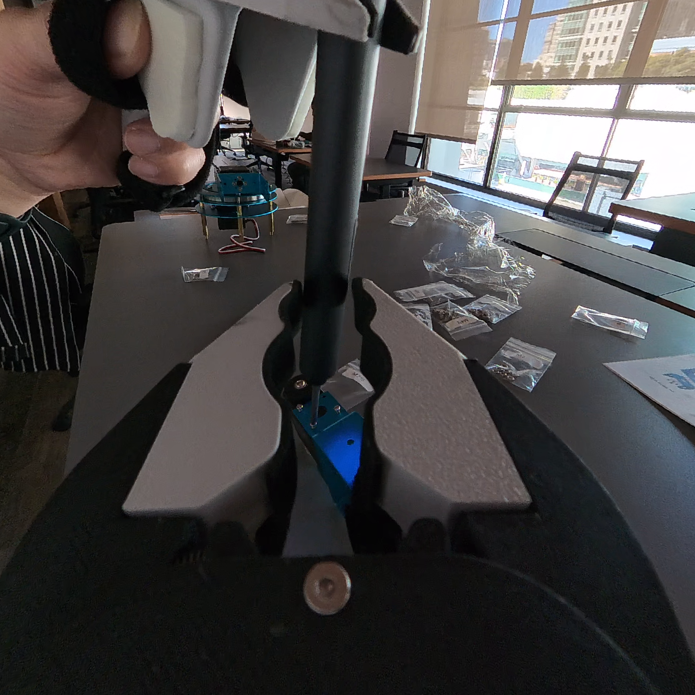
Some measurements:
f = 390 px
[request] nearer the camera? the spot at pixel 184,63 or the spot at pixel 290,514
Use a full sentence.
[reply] In this photo, of the spot at pixel 184,63 and the spot at pixel 290,514, the one closer to the camera is the spot at pixel 184,63.
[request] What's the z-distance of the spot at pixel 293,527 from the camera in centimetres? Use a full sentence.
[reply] The camera sees the spot at pixel 293,527 at a depth of 20.6 centimeters.
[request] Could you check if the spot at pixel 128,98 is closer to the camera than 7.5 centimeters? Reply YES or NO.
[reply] NO
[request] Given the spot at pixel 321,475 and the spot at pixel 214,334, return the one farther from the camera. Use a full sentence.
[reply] Between the spot at pixel 321,475 and the spot at pixel 214,334, the more distant from the lens is the spot at pixel 214,334.
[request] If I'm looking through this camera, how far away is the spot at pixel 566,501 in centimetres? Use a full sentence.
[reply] The spot at pixel 566,501 appears at a camera distance of 6.8 centimeters.
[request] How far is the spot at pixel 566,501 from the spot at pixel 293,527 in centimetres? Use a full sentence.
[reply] distance from the spot at pixel 566,501 to the spot at pixel 293,527 is roughly 16.7 centimeters
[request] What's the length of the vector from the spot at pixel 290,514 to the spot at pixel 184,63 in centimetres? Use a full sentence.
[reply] The direct distance between the spot at pixel 290,514 and the spot at pixel 184,63 works out to 20.1 centimeters.
